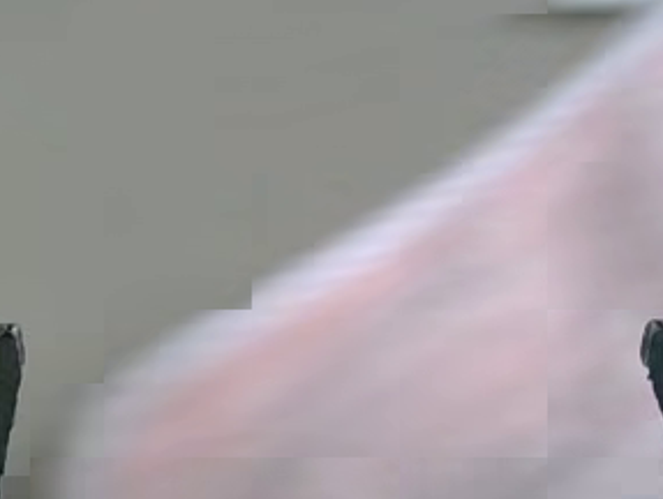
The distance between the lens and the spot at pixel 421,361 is 7.5in.
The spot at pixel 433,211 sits 8.5in from the camera.
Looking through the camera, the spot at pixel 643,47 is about 9.8in away.
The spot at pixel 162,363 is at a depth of 7.8in.
